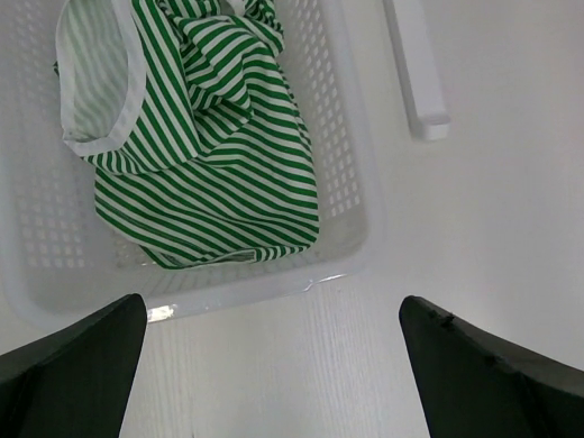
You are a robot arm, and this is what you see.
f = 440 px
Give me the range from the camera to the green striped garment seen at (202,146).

34.9 cm

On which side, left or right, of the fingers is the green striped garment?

left

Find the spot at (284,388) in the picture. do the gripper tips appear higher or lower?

higher

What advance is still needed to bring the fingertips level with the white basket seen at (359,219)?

14.2 cm

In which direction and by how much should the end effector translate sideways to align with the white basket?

5.7 cm to the right

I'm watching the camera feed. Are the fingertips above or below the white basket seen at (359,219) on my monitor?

below

